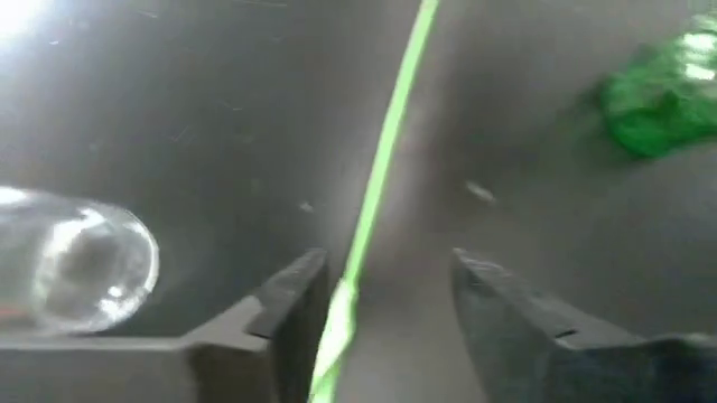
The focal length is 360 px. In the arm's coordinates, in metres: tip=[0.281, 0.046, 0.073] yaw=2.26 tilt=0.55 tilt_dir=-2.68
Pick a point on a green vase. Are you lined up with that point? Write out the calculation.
Green vase: pixel (658, 95)
Going straight down, the gripper lands at: (361, 270)
Error right in the picture ~ 0.155 m
Error up in the picture ~ 0.090 m
Picture right, in the arm's axes = (cos(yaw), sin(yaw)) = (cos(2.26), sin(2.26)) = (-0.636, 0.772)
Picture up, in the arm's axes = (-sin(yaw), cos(yaw)) = (-0.772, -0.636)
Move = error right * picture right + error up * picture up = 0.155 * (-0.636, 0.772) + 0.090 * (-0.772, -0.636) = (-0.168, 0.062) m
Goal = tip + move = (0.281, 0.046) + (-0.168, 0.062) = (0.113, 0.108) m
Length of the move = sqrt((-0.168)**2 + 0.062**2) = 0.179 m
Lined up (within 0.02 m)? 0.179 >= 0.02, so no
